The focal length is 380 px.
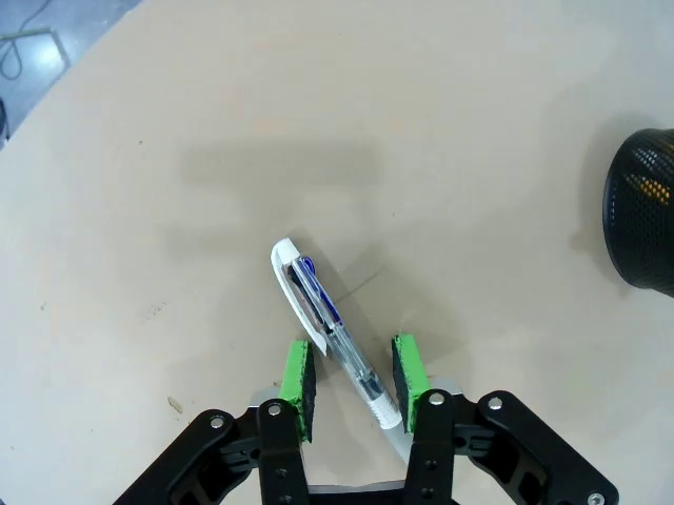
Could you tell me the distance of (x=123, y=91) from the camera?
141 mm

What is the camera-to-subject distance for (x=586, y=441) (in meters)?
0.168

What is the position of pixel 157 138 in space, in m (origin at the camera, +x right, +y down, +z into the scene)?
(-0.076, -0.051, 0.145)

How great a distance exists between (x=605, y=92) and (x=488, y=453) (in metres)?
0.162

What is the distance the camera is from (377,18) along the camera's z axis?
5.30 inches

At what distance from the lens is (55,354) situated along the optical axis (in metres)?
0.167

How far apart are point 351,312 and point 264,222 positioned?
0.168 feet

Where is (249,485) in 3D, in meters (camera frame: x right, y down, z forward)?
(-0.047, 0.122, 0.176)

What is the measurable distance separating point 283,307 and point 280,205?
0.042 m

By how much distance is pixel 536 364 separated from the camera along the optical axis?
0.160 meters

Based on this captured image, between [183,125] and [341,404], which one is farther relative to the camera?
[341,404]

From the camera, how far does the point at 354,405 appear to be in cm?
16.5

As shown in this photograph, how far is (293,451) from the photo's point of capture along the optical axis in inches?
3.46

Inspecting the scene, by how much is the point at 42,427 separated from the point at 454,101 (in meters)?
0.300

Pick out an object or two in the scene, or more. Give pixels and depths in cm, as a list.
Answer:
- silver-white pen (328, 321): 14.8 cm

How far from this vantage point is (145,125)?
0.474 feet

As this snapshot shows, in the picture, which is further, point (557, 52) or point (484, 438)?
point (557, 52)
